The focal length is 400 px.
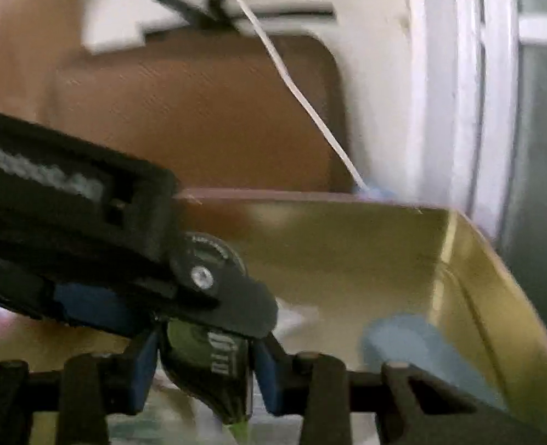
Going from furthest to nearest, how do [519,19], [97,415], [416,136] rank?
1. [416,136]
2. [519,19]
3. [97,415]

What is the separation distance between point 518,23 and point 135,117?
0.410m

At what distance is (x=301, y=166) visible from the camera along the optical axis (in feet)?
1.530

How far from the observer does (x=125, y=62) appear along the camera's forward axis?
410 millimetres

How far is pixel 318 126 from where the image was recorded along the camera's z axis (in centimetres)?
43.6

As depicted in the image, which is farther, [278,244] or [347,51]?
[347,51]

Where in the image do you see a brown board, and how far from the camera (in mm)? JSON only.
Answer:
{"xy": [203, 107], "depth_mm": 434}

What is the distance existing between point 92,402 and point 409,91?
1.662 ft

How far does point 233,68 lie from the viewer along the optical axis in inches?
16.63

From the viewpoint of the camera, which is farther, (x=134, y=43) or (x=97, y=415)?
(x=134, y=43)

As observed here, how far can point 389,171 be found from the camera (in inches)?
20.11

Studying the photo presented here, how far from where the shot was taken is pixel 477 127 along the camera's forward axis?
1.379 ft

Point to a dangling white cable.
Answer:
(314, 116)

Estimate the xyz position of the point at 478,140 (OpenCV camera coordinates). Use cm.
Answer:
(24.3, -9.5, 42.5)

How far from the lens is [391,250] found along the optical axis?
13.89 inches

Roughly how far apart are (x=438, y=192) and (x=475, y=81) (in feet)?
0.496

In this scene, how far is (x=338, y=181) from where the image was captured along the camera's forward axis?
1.562 feet

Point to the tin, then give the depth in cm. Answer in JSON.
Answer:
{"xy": [378, 245], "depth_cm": 35.4}

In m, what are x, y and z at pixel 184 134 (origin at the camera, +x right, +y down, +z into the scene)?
(-0.099, -0.100, 0.442)

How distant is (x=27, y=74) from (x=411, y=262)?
0.482 m
